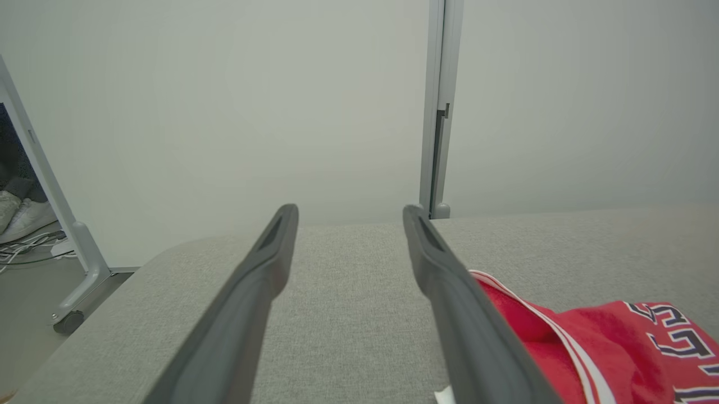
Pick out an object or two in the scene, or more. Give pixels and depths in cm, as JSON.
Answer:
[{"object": "garment", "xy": [607, 341], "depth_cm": 18.7}]

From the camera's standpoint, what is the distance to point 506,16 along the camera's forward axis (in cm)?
56.7

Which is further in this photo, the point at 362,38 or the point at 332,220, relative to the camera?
the point at 332,220

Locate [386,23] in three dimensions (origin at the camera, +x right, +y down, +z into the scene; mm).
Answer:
(57, -354, 574)

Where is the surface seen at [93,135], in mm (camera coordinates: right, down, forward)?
(-688, -144, 683)

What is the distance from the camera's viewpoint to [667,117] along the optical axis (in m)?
0.648

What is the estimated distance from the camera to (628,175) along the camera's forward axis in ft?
2.350

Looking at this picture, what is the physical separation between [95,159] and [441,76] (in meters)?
0.919

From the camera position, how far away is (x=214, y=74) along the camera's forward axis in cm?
62.1

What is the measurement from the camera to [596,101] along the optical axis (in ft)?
2.087

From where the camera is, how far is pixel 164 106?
0.652m

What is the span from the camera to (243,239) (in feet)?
1.431

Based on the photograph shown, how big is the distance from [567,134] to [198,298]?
83.4cm

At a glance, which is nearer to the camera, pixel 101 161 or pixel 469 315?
pixel 469 315

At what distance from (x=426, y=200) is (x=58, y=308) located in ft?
3.371

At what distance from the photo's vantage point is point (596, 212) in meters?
0.430

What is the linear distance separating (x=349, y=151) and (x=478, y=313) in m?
0.647

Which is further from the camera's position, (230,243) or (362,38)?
(362,38)
